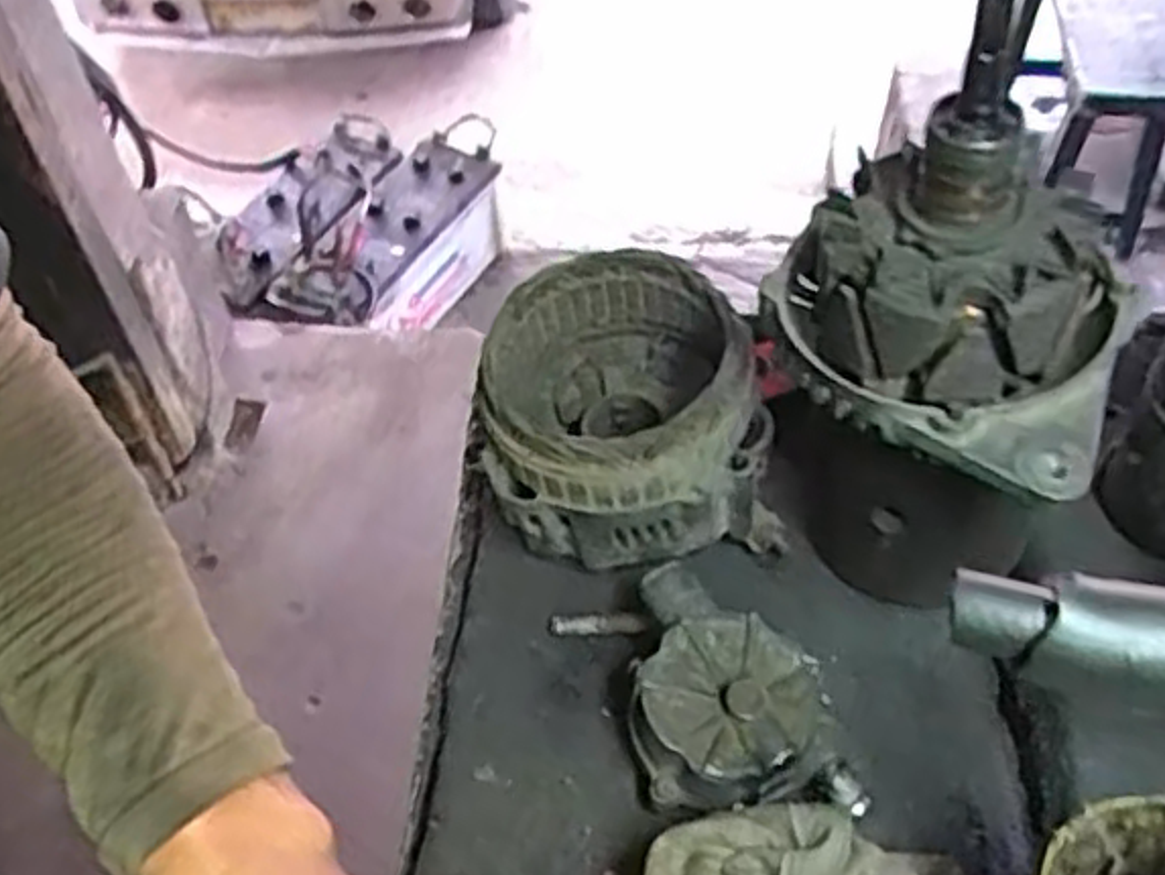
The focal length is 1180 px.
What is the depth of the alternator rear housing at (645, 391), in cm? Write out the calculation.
Edge pixels: (622, 249), (622, 569)
Physical size ≈ 16.0 cm
Apparent size = 569 - 249 = 320 px
Depth = focal length · physical size / apparent size = 1180 · 16.0 / 320 = 59.0 cm
